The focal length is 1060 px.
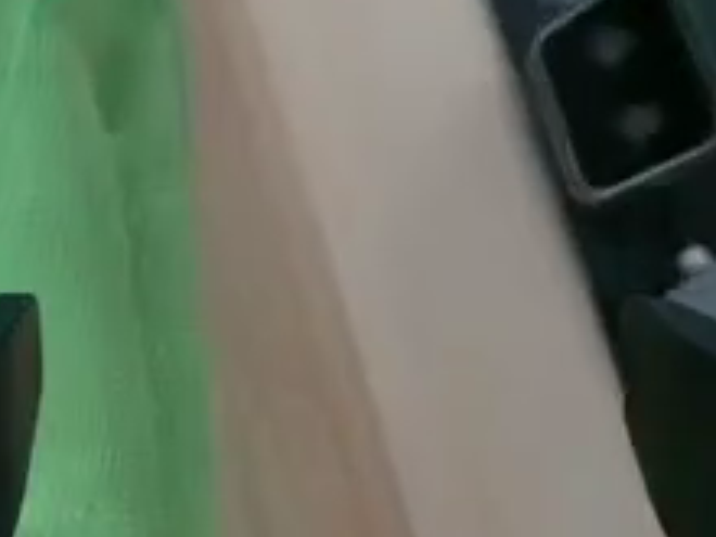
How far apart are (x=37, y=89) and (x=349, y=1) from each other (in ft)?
0.28

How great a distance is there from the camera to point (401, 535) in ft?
0.70

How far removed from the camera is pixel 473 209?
24.6 cm

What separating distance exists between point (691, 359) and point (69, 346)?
0.397ft

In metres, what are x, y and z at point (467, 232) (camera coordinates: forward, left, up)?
(0.243, -0.024, 0.009)

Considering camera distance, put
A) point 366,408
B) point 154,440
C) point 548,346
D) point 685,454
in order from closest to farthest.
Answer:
point 685,454, point 154,440, point 366,408, point 548,346

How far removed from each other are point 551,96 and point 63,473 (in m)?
0.14

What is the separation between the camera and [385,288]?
0.23 meters

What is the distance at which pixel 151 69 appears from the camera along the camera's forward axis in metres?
0.21

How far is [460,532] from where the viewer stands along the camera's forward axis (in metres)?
0.22

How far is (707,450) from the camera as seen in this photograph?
0.314 ft

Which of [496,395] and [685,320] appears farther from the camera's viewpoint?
[496,395]

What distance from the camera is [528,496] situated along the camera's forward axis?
231mm

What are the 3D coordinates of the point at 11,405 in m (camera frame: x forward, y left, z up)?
(0.096, 0.032, -0.013)

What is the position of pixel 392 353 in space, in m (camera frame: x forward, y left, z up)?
(0.225, -0.006, -0.017)

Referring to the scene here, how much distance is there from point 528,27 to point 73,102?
0.417 feet

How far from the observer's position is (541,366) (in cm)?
24.3

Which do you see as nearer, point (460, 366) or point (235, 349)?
point (235, 349)

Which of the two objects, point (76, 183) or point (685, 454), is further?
point (76, 183)

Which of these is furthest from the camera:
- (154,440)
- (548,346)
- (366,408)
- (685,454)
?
(548,346)

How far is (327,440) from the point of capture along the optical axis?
0.694 ft

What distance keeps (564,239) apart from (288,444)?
0.09m
